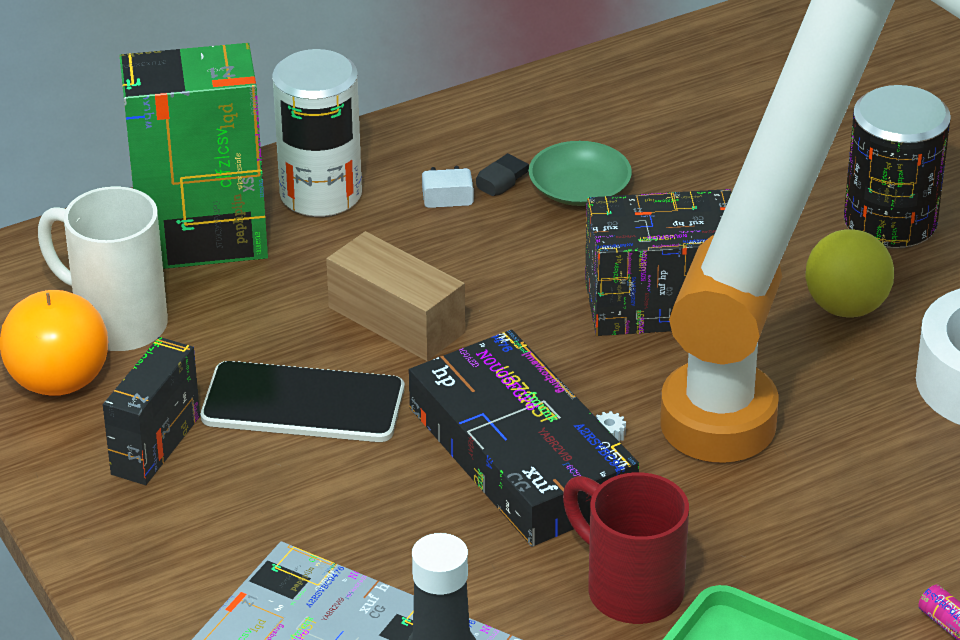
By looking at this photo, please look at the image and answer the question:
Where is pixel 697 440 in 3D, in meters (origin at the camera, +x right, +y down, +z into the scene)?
(0.155, 0.086, 2.025)

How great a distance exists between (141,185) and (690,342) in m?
0.46

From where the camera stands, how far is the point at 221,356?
2133 millimetres

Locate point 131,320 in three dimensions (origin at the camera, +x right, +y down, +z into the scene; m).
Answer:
(-0.260, 0.000, 2.122)

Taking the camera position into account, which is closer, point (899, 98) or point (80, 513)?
point (80, 513)

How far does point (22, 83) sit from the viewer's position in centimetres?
373.3

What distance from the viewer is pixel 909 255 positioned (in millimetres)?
2224

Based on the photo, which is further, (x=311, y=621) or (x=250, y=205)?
(x=250, y=205)

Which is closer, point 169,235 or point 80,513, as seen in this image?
point 80,513

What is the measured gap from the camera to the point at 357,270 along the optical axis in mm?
2134

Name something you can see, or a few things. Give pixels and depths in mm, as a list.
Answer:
- can (897, 165): 2175 mm

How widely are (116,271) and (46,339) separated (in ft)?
0.26

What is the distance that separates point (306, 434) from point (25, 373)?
0.684ft

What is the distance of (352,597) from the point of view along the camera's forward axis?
6.283 ft

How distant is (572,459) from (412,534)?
0.404ft

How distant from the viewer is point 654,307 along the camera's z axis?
213.6cm

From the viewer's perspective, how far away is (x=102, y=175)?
357.5 cm

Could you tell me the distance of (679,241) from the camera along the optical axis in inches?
82.97
